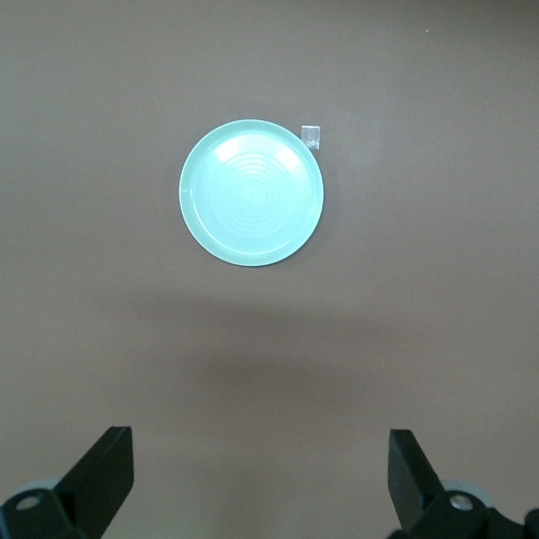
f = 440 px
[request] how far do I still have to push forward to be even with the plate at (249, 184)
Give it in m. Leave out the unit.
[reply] 0.414
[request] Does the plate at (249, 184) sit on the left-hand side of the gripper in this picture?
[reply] Yes
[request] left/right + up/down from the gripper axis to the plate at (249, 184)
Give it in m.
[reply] left by 0.042 / up by 0.143
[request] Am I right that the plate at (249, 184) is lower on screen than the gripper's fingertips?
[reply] No
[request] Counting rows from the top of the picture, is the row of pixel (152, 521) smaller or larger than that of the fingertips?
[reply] Larger
